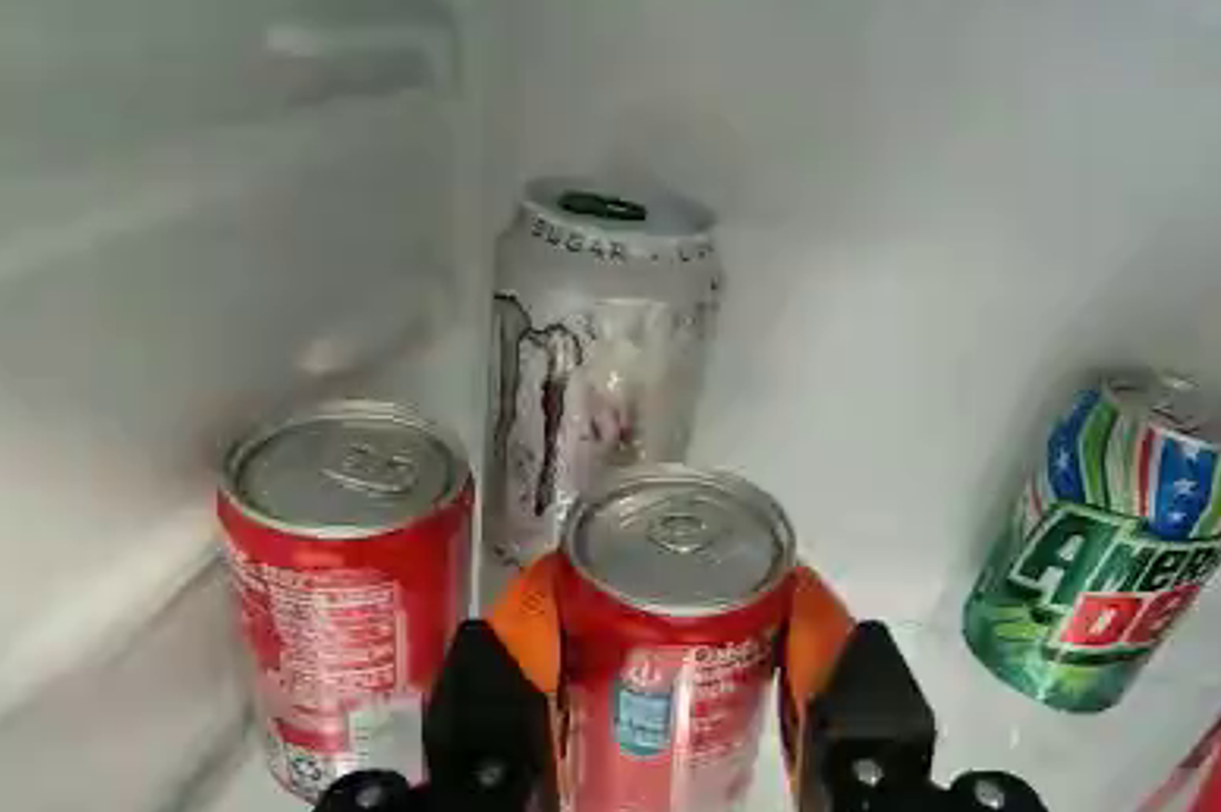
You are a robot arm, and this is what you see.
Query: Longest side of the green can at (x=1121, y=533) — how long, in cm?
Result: 12.5 cm.
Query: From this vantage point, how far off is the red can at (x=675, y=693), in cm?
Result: 12.8 cm.
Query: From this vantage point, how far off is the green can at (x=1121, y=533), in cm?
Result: 24.3 cm.
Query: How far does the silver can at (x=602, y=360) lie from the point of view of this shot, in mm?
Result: 199 mm.
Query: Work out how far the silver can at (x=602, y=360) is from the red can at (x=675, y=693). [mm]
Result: 100 mm.
